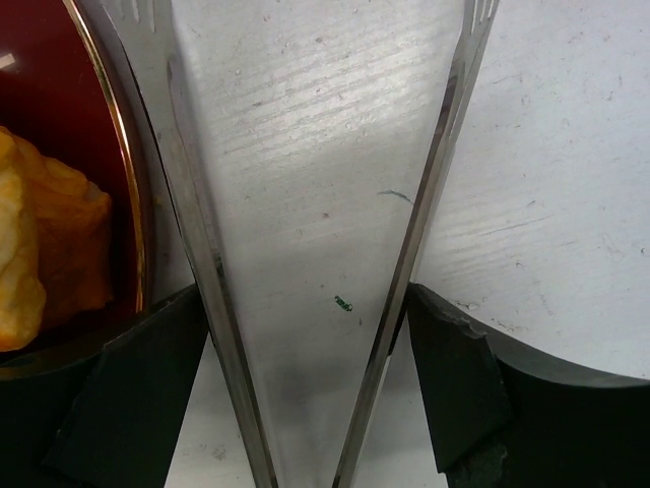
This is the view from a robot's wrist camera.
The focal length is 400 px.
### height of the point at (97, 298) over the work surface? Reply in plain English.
It's 0.022 metres up.

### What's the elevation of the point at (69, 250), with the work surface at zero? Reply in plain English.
It's 0.035 metres up.

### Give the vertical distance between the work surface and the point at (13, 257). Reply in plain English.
It's 0.060 metres up.

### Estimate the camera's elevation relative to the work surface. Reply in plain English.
It's 0.144 metres up.

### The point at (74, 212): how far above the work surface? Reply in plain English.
Its height is 0.034 metres.

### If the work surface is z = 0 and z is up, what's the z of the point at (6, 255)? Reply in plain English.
Its height is 0.062 metres.

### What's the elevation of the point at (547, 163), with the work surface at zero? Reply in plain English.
It's 0.000 metres up.

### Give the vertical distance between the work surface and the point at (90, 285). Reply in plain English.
It's 0.026 metres up.

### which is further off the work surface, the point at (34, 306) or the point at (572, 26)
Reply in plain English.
It's the point at (34, 306).

